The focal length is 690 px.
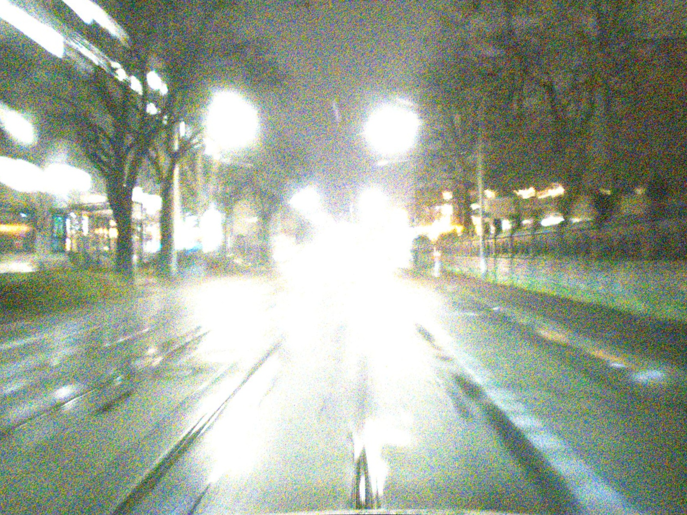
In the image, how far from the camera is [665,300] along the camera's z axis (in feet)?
48.1

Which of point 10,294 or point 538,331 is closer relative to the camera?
point 538,331

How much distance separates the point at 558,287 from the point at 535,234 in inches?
154

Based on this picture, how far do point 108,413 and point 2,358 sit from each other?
182 inches

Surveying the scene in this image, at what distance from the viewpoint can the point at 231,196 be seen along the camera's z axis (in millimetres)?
49146

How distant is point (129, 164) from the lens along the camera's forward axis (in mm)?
27322

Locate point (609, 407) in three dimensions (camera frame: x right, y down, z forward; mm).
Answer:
(2740, 1475, 7045)

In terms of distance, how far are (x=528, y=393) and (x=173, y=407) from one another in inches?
148

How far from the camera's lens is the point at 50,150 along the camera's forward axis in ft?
157

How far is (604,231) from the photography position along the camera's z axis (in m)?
18.5

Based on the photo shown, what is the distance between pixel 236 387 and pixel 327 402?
1.30m

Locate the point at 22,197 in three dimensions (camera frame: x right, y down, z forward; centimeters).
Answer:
(-2049, -364, 4525)

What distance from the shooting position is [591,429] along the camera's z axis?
612cm

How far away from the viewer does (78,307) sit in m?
20.4

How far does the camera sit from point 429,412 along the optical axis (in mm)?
6638

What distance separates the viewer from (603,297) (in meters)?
18.3

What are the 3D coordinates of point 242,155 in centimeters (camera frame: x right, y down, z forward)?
(-597, -578, 4155)

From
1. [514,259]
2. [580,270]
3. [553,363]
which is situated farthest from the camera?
[514,259]

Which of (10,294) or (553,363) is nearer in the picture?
(553,363)

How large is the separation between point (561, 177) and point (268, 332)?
1911cm

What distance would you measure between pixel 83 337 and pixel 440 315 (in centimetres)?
766

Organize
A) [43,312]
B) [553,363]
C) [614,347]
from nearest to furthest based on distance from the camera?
1. [553,363]
2. [614,347]
3. [43,312]
